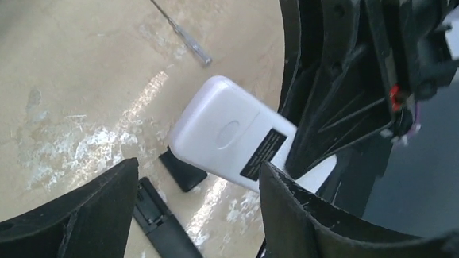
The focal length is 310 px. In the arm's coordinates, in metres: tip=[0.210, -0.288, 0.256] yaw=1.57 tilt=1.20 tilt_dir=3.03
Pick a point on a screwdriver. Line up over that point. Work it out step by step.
Screwdriver: at (189, 40)
Spot straight below the gripper: (150, 201)
Offset right in the picture ≈ 0.040 m
Offset up in the picture ≈ 0.223 m
Picture right, in the arm's axes = (cos(yaw), sin(yaw)) = (cos(1.57), sin(1.57)) = (0.001, 1.000)
Picture up, in the arm's axes = (-sin(yaw), cos(yaw)) = (-1.000, 0.001)
Move = offset right × picture right + offset up × picture up = 0.040 × (0.001, 1.000) + 0.223 × (-1.000, 0.001) = (-0.223, 0.040) m
Goal = tip + move = (0.210, -0.288) + (-0.223, 0.040) = (-0.013, -0.248) m
Length of the move = √((-0.223)² + 0.040²) = 0.227 m
Lined up already (within 0.02 m)? 0.227 ≥ 0.02, so no
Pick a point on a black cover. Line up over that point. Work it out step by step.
Black cover: at (159, 224)
Spot straight below the gripper: (150, 201)
Offset right in the picture ≈ 0.011 m
Offset up in the picture ≈ -0.024 m
Picture right, in the arm's axes = (cos(yaw), sin(yaw)) = (cos(1.57), sin(1.57)) = (0.001, 1.000)
Picture up, in the arm's axes = (-sin(yaw), cos(yaw)) = (-1.000, 0.001)
Move = offset right × picture right + offset up × picture up = 0.011 × (0.001, 1.000) + (-0.024) × (-1.000, 0.001) = (0.024, 0.011) m
Goal = tip + move = (0.210, -0.288) + (0.024, 0.011) = (0.234, -0.277) m
Length of the move = √(0.024² + 0.011²) = 0.026 m
Lined up already (within 0.02 m)? 0.026 ≥ 0.02, so no
